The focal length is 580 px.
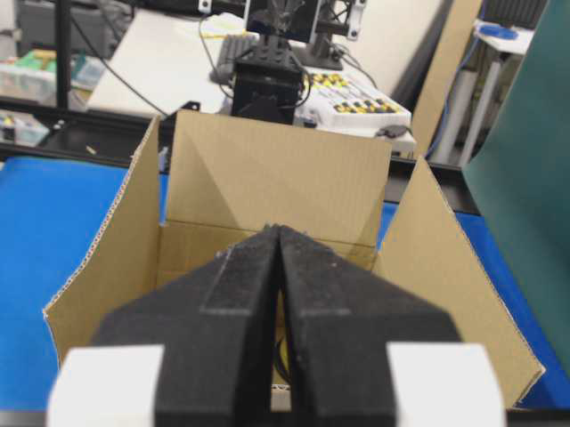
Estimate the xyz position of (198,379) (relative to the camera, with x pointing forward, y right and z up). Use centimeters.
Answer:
(8.0, -1.1, -2.2)

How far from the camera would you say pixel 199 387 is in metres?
0.079

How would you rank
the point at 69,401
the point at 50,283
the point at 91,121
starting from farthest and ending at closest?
the point at 91,121 → the point at 50,283 → the point at 69,401

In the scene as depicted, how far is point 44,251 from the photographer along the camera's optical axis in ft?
1.934

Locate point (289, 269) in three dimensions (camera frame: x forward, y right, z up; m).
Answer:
(0.122, 0.002, -0.010)

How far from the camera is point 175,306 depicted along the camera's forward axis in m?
0.101

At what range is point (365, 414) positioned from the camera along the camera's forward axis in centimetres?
7.8

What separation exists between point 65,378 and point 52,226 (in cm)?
59.1

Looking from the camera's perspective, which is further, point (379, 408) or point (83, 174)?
point (83, 174)

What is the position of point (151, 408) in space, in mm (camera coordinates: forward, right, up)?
(78, -17, -25)

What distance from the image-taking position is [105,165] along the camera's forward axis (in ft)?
2.535

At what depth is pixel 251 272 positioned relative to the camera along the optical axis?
114 mm

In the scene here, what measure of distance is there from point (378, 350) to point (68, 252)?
1.860ft

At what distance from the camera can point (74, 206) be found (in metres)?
0.671

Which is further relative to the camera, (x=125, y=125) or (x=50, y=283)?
(x=125, y=125)

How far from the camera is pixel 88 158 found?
2.496ft

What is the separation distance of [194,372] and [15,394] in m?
0.421

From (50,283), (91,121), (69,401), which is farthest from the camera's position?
(91,121)

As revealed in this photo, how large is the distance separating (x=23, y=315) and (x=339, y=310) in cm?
47.9

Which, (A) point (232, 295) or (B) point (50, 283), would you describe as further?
(B) point (50, 283)

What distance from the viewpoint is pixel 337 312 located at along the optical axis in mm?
96
